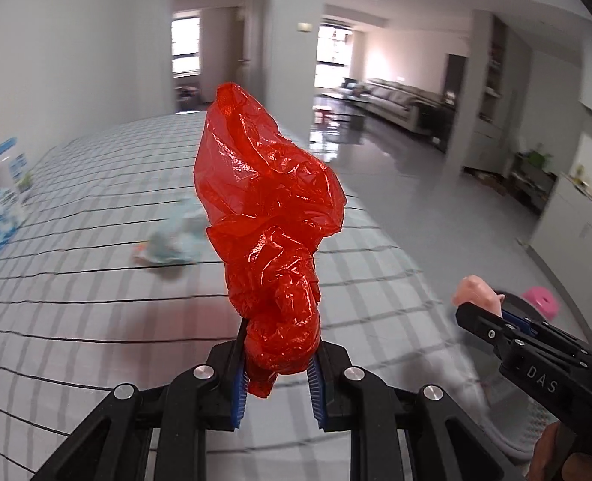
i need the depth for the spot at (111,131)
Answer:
0.744 m
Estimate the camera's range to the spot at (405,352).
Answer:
0.200 m
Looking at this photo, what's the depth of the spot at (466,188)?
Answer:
2.575 m
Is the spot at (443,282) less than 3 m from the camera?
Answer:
yes
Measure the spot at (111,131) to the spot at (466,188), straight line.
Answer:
3.250 m
